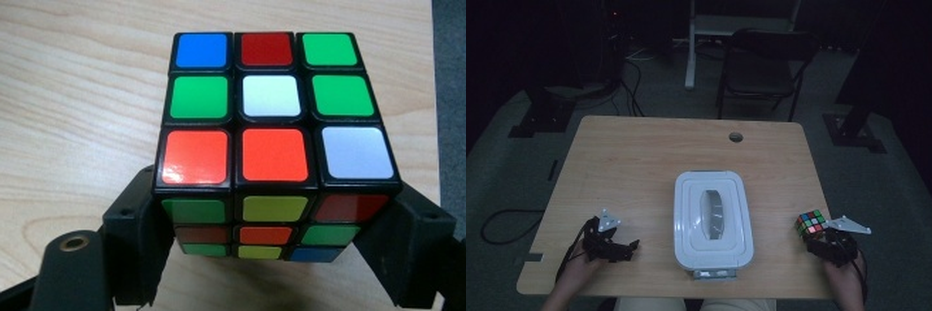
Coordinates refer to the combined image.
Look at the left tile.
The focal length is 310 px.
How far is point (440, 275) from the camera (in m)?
0.07
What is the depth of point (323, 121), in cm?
7.3
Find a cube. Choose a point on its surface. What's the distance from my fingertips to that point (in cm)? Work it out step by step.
Where the fingertips would meet: at (255, 187), depth ≈ 11.2 cm
Cube: at (272, 135), depth ≈ 7.1 cm
Ahead = object depth − fingertip depth = 7.1 − 11.2 = -4.1 cm
Right of the fingertips ≈ 0.1 cm
Down from the fingertips ≈ -1.4 cm
Straight-line distance = √(ahead² + right² + down²) = √((-4.1)² + 0.1² + (-1.4)²) = 4.3 cm
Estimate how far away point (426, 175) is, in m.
0.15
